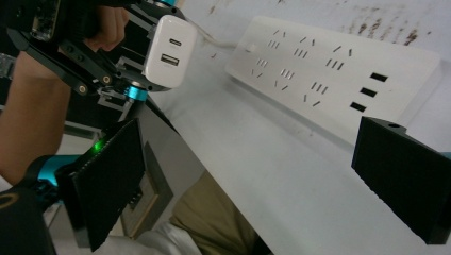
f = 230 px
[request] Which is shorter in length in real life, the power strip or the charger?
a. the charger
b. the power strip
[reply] a.
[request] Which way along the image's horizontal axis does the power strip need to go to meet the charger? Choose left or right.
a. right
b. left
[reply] b.
